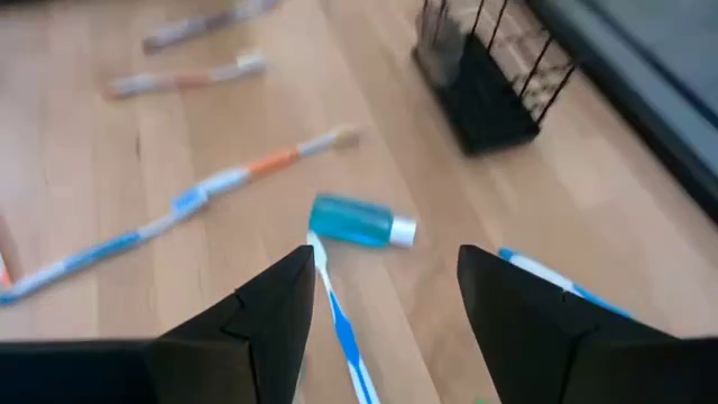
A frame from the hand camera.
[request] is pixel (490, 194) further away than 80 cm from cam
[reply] no
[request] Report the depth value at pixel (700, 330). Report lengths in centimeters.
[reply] 28.0 cm
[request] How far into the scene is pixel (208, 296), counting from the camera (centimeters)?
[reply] 29.8 cm
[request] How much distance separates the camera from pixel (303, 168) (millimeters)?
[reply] 353 mm
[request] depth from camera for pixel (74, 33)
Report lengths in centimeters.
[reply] 44.6 cm
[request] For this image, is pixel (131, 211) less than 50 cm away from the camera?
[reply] yes
